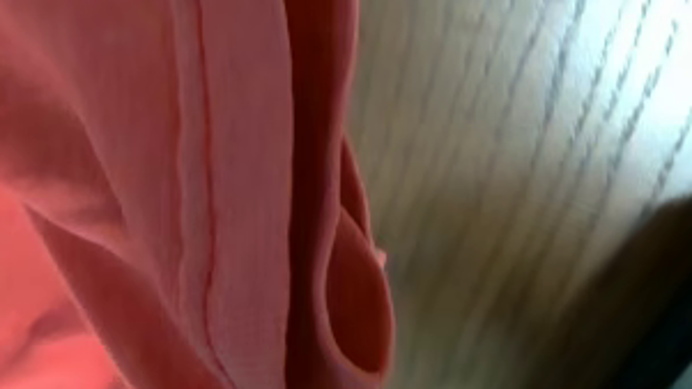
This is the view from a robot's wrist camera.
The range from the camera to the spot at pixel [681, 288] is twenty-one centimetres.
The estimated depth of the spot at pixel [102, 387] from the camera is twenty-four centimetres.
In this image, the depth of the spot at pixel [10, 291] is roughly twenty-three centimetres.
Taking depth into account, the spot at pixel [428, 67] and the spot at pixel [10, 291] are fifteen centimetres apart.
Between the spot at pixel [12, 208] and the spot at pixel [582, 40], the one that comes first in depth is the spot at pixel [582, 40].
The distance between the lens and the spot at pixel [428, 67] is eighteen centimetres.
The distance of the spot at pixel [102, 387] from the spot at pixel [681, 288] is about eighteen centimetres.
